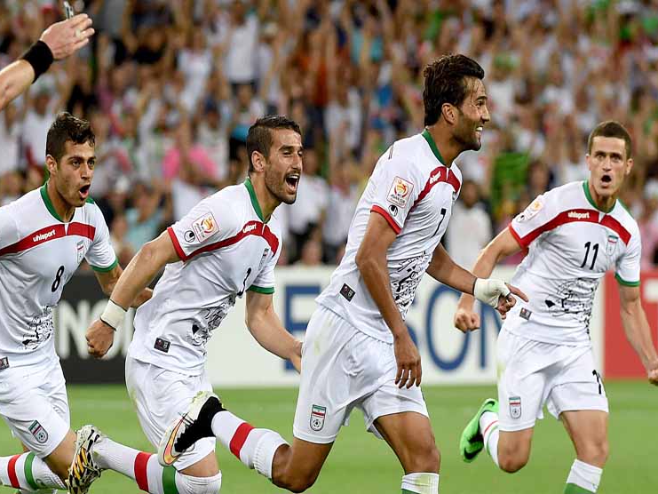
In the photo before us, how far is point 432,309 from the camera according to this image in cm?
2972

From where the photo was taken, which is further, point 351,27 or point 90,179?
point 351,27

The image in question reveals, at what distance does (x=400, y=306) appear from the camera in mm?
13155

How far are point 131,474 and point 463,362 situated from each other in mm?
16048

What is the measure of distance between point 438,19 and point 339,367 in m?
26.0

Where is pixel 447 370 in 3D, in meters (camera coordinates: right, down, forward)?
(1.40, 1.45, 29.81)

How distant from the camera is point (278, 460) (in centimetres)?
1308

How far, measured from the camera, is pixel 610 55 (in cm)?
3924

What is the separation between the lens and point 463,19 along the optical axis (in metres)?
38.5

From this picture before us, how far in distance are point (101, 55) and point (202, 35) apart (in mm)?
1663

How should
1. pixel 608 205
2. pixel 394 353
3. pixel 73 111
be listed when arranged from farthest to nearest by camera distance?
pixel 73 111 → pixel 608 205 → pixel 394 353

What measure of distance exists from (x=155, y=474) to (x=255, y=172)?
1746 mm

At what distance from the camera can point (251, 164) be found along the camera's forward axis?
1404 cm

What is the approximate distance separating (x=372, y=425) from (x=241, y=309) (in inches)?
633

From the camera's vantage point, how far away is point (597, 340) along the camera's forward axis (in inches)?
1205

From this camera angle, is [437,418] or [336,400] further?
[437,418]

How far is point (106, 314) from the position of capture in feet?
42.6

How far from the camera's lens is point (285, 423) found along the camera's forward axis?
2406cm

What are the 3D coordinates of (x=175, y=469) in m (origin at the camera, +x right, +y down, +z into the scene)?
(-0.83, 1.21, 13.73)

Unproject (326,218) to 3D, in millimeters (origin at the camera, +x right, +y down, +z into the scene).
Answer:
(-34, -367, 32219)

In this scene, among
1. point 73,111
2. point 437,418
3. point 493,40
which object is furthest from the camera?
point 493,40

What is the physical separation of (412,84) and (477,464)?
1644 centimetres

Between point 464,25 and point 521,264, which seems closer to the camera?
point 521,264
